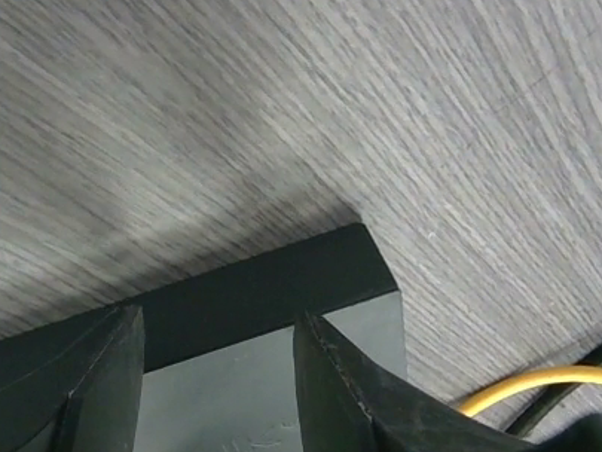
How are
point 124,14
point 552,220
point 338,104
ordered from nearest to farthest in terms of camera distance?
point 124,14 → point 338,104 → point 552,220

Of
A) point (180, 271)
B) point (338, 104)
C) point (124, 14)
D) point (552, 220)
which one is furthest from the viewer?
point (552, 220)

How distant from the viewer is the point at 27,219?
0.142 meters

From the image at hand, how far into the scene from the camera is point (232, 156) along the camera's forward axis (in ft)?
0.486

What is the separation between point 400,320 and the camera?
170 millimetres

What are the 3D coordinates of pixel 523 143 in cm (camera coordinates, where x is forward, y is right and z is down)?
(17.3, 5.7, -2.1)

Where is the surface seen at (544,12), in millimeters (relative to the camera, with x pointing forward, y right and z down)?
(147, 52, -46)

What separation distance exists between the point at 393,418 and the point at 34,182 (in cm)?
9.5

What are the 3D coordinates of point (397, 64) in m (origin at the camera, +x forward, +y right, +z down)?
(0.145, 0.021, -0.035)

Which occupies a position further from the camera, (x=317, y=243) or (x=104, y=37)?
(x=317, y=243)

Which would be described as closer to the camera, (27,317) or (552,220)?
(27,317)

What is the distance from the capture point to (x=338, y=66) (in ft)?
0.461

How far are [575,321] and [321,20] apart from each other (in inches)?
6.45

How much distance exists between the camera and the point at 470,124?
0.163 meters

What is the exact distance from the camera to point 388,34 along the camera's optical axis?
0.139 meters

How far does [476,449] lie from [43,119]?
102 mm

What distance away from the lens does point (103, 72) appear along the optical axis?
12.4 cm

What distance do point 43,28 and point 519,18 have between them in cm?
10.0

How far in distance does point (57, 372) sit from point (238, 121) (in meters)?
0.069

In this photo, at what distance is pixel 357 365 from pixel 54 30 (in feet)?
0.267

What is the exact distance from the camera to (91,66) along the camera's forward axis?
0.123 metres

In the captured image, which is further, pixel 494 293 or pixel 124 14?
pixel 494 293

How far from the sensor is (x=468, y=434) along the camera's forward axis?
0.077 meters
